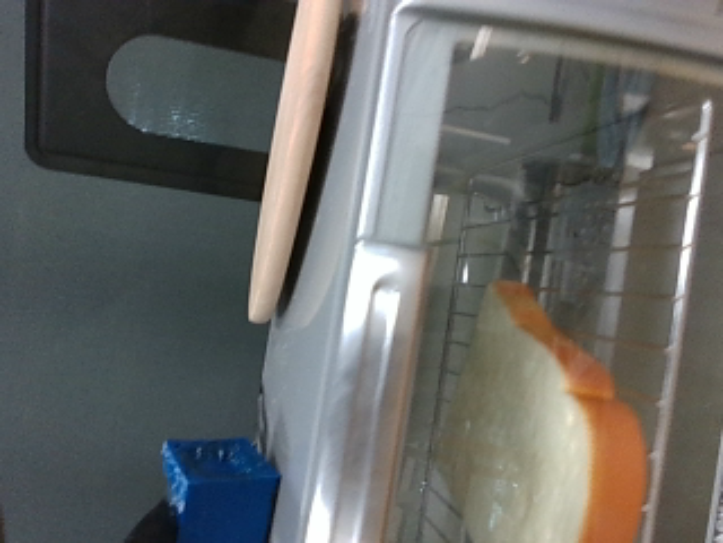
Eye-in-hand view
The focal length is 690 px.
1. Tell me the distance from the viewpoint to the spot at [292, 53].
[A] 1301 mm
[B] 176 mm
[C] 342 mm
[D] 667 mm
[C]
2. Find the distance between the spot at [258, 26] and the camera.
[A] 600 mm
[B] 253 mm
[C] 390 mm
[C]
3. So how far away from us is the spot at [656, 37] in this picture?
[A] 238 mm
[B] 109 mm
[A]
4. Okay, the spot at [274, 516] versus the spot at [136, 66]: which one's closer to the camera?
[A] the spot at [274, 516]
[B] the spot at [136, 66]
[A]
